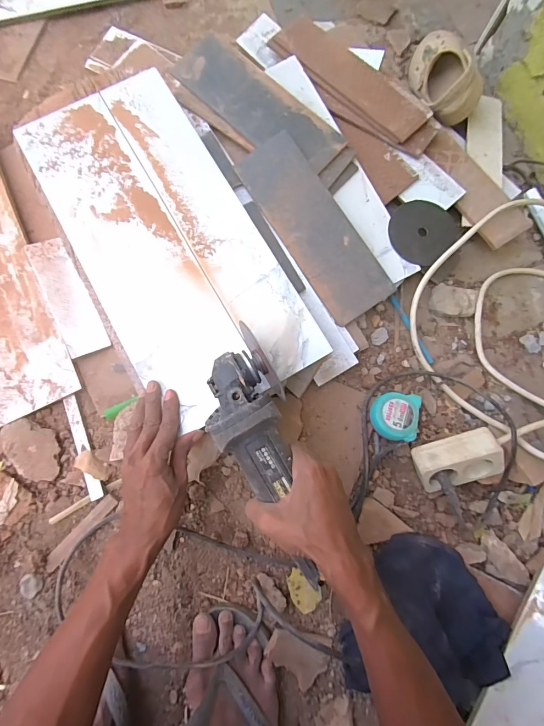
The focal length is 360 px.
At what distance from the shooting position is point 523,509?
49.4 centimetres

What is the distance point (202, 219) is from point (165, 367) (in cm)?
20.8

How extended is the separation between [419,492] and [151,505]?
1.192 feet

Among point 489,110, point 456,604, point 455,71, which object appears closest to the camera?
point 456,604

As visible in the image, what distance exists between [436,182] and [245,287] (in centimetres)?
35.7

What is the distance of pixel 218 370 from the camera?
376 millimetres

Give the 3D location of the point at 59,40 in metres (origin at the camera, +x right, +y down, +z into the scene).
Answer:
(-0.398, -0.602, 0.671)

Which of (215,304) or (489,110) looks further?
(489,110)

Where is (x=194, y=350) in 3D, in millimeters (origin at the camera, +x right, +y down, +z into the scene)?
(-97, -16, 452)

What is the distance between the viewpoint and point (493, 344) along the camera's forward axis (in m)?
0.570

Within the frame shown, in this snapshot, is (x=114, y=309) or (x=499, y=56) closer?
(x=114, y=309)

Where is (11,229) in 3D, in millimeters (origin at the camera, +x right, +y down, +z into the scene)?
(-409, -210, 565)

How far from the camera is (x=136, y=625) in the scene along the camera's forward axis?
47.8 centimetres

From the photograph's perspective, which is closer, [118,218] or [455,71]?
[118,218]

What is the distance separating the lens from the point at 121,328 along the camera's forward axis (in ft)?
1.498

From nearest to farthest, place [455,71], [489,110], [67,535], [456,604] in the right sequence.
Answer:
[456,604] → [67,535] → [455,71] → [489,110]

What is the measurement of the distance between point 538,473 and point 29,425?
0.708 meters

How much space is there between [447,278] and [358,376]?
23.1cm

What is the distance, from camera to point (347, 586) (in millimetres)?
316

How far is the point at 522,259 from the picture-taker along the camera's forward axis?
1.998ft

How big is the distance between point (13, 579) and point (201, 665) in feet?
0.926

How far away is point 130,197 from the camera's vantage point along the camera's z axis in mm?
491

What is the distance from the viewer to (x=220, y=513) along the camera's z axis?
1.660 ft
